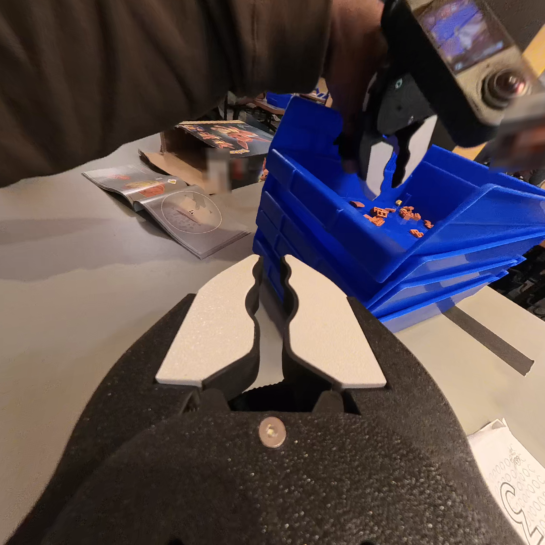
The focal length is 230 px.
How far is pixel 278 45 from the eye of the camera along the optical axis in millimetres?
189

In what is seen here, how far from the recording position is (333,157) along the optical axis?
30.6 centimetres

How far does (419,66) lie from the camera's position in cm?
15.4

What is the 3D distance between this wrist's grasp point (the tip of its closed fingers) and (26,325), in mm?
286

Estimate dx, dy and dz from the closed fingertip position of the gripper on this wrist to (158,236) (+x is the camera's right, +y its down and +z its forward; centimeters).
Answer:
(-19.1, -5.2, 24.0)

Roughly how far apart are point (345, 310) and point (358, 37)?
24.0 centimetres

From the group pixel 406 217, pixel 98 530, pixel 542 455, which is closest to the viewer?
pixel 98 530

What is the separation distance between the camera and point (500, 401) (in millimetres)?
287

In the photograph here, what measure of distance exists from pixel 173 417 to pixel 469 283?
0.34 meters

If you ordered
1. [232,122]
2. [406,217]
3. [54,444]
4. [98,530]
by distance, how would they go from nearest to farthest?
[98,530] < [54,444] < [406,217] < [232,122]

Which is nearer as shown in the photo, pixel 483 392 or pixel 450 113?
pixel 450 113

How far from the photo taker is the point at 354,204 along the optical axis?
33.8cm

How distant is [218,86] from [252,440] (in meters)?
0.27

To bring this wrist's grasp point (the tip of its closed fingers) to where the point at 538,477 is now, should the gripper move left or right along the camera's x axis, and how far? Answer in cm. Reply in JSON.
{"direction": "right", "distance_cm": 26.1}

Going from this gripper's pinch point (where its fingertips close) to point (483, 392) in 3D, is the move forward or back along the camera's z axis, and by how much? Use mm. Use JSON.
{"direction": "forward", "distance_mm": 147}

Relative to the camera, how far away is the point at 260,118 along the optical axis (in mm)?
2946

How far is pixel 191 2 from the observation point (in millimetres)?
168

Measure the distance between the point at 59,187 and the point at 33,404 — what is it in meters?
0.41

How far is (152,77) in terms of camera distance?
7.35 inches

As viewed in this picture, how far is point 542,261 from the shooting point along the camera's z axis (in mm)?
1347

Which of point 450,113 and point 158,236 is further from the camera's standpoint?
point 158,236

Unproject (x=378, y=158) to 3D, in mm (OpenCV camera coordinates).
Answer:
(111, -120, 239)

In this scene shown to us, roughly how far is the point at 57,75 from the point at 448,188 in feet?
1.54

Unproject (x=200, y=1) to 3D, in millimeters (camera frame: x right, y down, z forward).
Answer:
(-54, -202, 170)

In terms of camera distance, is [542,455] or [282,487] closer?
[282,487]

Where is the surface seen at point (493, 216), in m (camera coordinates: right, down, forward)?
(0.145, -0.037, 0.150)
